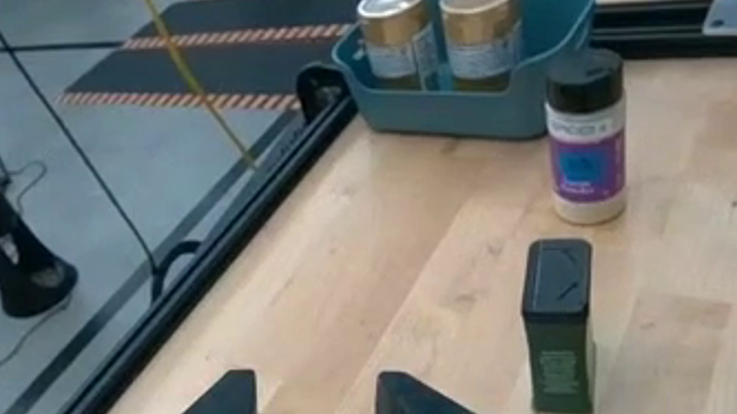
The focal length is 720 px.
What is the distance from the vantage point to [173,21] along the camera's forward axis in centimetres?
355.3

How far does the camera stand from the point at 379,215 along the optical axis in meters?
0.588

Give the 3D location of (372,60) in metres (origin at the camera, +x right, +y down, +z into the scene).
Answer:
(0.001, -0.125, 0.649)

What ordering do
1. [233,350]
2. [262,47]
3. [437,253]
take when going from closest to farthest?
[233,350] < [437,253] < [262,47]

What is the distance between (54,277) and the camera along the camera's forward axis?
6.623 feet

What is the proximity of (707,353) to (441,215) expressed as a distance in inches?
8.30

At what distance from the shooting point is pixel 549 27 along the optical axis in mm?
671

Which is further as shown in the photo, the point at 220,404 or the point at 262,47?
the point at 262,47

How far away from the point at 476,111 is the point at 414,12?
0.318ft

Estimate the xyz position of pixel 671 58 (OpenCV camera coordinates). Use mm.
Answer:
(251, -122, 673)

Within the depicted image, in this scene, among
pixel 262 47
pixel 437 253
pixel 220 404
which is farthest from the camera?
pixel 262 47

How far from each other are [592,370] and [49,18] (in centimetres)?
446.5

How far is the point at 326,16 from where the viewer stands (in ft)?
10.173

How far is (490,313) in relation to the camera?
0.480 metres

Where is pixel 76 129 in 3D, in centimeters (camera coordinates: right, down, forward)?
(-122.9, -33.2, 291.7)

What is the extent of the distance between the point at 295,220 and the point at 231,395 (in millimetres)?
522

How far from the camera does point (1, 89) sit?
3.523 metres

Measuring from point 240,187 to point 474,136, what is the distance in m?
1.703

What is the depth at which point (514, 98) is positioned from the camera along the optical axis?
595mm

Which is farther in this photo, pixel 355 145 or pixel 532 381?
pixel 355 145

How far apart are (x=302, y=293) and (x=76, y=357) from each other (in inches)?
58.56

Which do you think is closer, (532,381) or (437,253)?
(532,381)

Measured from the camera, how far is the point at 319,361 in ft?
1.553
